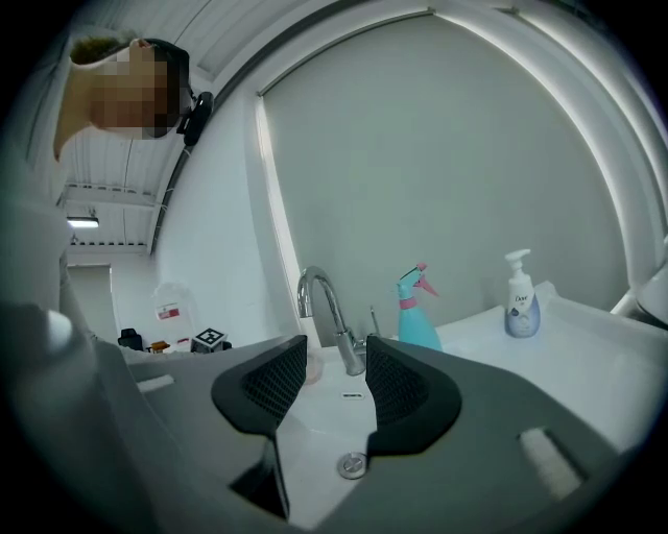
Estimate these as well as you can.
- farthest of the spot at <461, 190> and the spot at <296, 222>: The spot at <296, 222>.
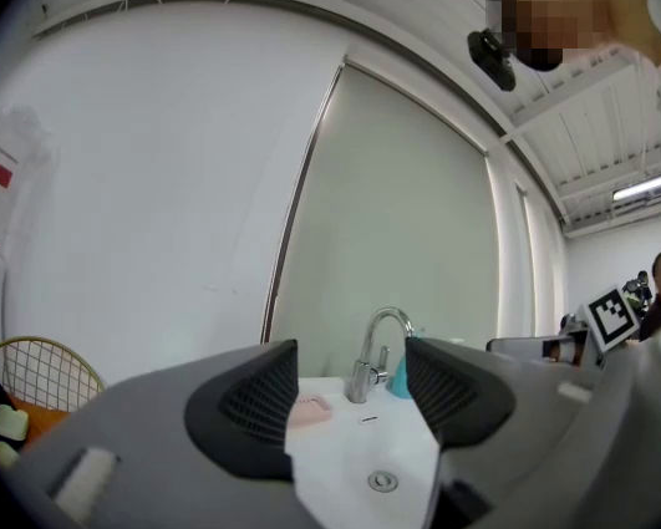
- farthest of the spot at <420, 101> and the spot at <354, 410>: The spot at <420, 101>.
